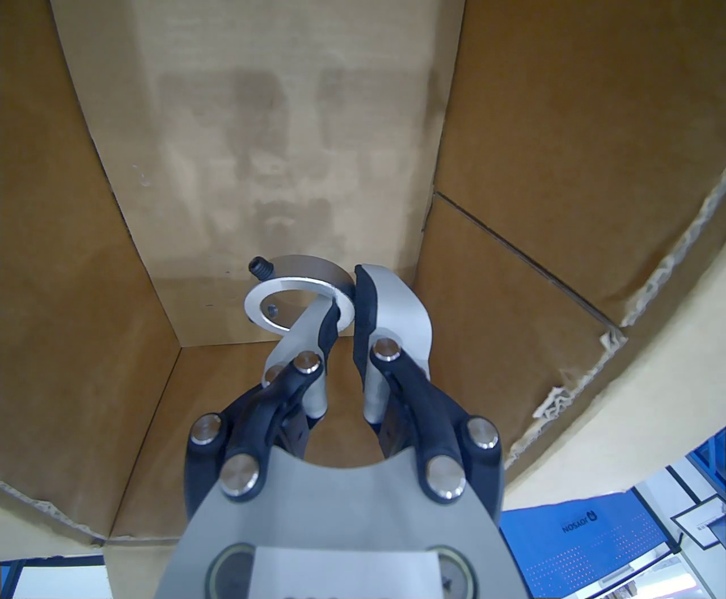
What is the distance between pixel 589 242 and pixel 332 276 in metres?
0.099

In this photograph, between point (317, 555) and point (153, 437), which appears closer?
point (317, 555)

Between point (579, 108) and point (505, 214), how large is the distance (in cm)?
5.1

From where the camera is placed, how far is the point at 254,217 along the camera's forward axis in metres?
0.193

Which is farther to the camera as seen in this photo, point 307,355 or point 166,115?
point 166,115

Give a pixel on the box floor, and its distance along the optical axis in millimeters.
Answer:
(283,170), 177 millimeters

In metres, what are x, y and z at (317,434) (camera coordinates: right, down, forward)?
(-0.026, 0.105, 0.197)

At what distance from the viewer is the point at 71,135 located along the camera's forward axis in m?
0.135

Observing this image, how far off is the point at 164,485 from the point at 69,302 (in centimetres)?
12.6

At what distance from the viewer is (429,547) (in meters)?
0.047

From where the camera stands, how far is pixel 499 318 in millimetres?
138

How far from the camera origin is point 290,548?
1.91 inches

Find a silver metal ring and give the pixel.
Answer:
(283, 287)

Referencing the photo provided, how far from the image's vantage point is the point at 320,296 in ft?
0.408

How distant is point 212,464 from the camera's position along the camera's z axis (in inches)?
2.57

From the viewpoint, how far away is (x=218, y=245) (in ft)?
0.659

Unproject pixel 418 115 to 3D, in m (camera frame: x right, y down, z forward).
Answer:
(0.042, -0.113, 0.169)

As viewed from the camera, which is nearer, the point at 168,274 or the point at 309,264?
the point at 309,264

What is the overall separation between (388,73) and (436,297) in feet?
0.497
